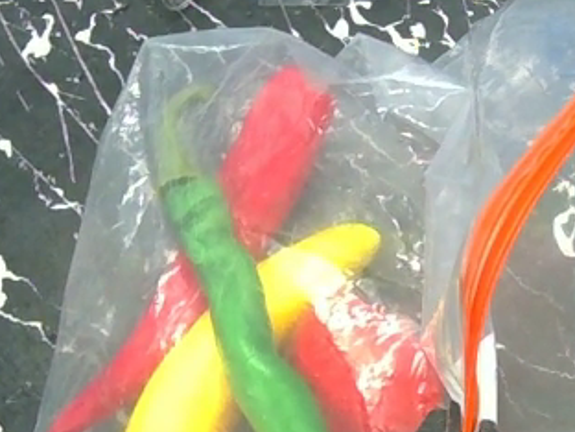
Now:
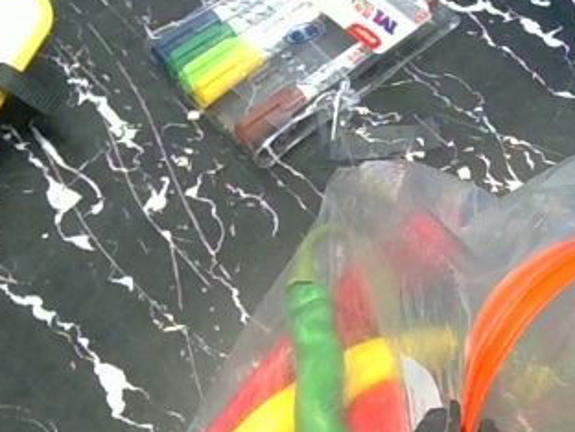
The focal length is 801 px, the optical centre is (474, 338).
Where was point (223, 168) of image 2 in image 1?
[123, 8]
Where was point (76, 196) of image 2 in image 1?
out of view
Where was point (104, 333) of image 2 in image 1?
out of view
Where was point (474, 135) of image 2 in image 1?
out of view
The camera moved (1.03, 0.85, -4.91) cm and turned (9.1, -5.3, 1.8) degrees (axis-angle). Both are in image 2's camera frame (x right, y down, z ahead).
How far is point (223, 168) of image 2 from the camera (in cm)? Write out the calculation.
Match in image 1: (123, 8)
Lens distortion: small
With the camera's turn undone = (123, 8) rotated by (-9.1, 5.3, -1.8) degrees = (215, 166)
Parallax in x = 215 - 223 = -8 px, too small to triangulate
Depth by eye ~ 41.4 cm
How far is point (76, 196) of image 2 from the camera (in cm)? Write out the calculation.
Match in image 1: out of view, so can't triangulate
Depth by eye ~ 40.4 cm
